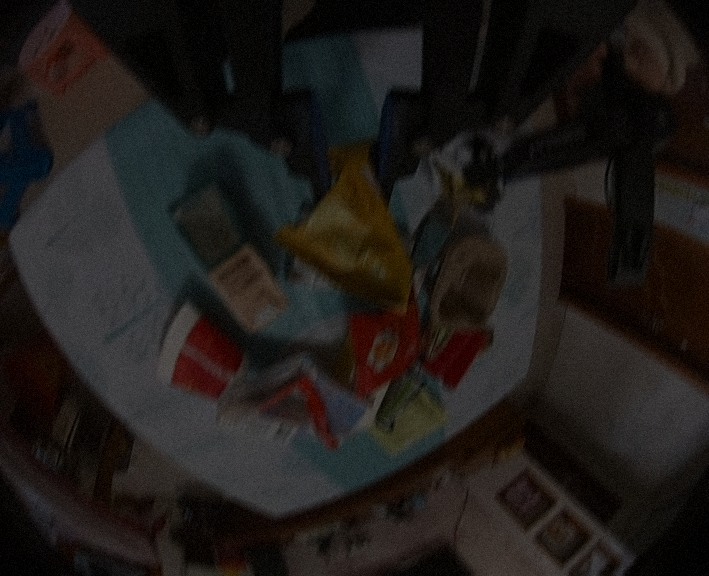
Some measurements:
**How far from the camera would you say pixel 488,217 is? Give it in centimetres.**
29.3 centimeters.

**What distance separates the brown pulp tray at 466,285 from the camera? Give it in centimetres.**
29.9 centimeters.

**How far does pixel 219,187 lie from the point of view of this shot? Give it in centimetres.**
14.7 centimeters.

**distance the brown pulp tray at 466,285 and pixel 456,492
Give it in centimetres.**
186.5 centimeters.

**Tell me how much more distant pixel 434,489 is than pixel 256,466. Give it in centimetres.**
104.0 centimeters.

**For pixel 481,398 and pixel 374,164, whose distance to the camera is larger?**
Pixel 481,398.

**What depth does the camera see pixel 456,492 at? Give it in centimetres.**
127.9 centimeters.

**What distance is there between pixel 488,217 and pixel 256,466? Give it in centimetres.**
45.9 centimeters.

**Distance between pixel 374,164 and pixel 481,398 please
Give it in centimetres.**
51.1 centimeters.

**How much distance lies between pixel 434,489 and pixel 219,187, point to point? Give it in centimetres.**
204.8 centimeters.

